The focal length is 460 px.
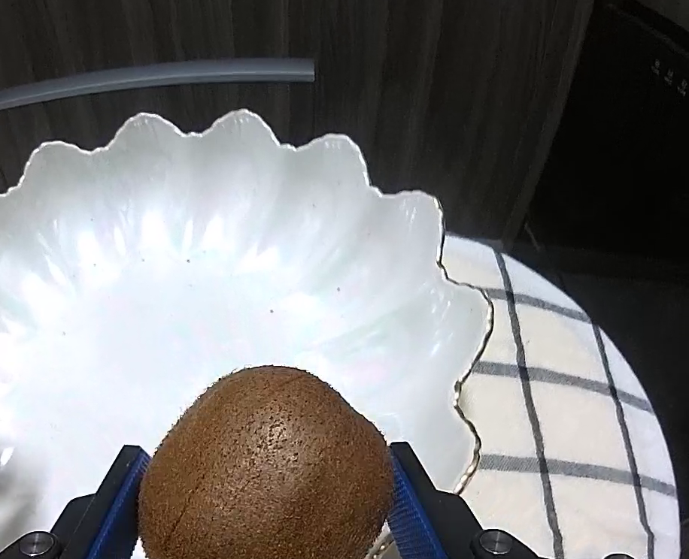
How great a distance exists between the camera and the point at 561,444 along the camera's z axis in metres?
0.212

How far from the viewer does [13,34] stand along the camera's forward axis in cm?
52.0

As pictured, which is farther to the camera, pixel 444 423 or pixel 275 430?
pixel 444 423

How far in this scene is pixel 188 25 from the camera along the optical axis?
579 mm

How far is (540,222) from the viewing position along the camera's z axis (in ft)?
2.593

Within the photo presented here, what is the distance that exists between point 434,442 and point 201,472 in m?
0.090

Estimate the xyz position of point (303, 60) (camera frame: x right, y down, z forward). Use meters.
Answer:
(-0.050, -0.331, 0.644)

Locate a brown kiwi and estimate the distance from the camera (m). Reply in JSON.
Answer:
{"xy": [265, 496], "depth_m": 0.078}

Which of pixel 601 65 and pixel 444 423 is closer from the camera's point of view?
pixel 444 423

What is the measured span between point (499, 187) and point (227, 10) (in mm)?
559

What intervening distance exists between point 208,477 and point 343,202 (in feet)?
0.594

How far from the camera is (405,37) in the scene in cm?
62.2

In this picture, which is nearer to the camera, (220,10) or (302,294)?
(302,294)

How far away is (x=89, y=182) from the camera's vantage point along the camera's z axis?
24.8 cm

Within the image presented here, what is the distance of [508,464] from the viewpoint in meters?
0.203

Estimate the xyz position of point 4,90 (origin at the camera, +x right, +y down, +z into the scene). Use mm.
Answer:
(-553, -347, 584)

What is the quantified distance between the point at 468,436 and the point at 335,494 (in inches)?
2.70

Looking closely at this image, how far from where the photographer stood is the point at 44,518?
0.490 ft
